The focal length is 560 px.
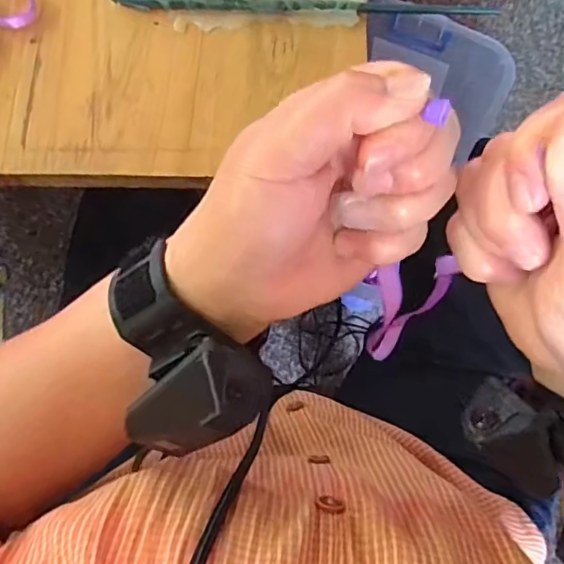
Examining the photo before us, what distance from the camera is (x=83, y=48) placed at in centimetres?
34.4

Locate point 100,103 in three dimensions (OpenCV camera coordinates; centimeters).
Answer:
(-10.8, -10.7, 33.3)

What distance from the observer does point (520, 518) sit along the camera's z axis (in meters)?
0.410

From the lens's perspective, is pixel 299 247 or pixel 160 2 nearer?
pixel 299 247

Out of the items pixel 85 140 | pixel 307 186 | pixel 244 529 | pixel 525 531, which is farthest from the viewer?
pixel 525 531

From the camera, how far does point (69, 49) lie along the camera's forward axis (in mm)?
345

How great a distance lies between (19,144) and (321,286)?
0.211 meters

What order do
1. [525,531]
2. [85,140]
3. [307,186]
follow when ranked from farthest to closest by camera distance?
[525,531] > [85,140] > [307,186]

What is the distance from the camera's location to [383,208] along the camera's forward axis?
21.3cm

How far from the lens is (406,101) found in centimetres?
18.3

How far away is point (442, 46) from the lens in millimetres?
893

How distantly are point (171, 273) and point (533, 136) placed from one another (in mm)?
142

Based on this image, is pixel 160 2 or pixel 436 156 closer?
pixel 436 156

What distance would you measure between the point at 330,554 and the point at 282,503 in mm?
34

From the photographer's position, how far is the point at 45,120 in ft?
1.091

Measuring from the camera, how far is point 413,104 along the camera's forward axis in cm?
18.4

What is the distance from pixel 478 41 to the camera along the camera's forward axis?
85.4cm

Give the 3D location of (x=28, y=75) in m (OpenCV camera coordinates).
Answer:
(-0.155, -0.127, 0.342)

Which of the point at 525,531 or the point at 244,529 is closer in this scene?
the point at 244,529

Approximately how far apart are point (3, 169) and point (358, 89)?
0.781 feet

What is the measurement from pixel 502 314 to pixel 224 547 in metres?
0.154

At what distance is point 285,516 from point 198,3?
0.298 metres

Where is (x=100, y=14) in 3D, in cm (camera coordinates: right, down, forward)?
(-11.4, -16.9, 34.9)
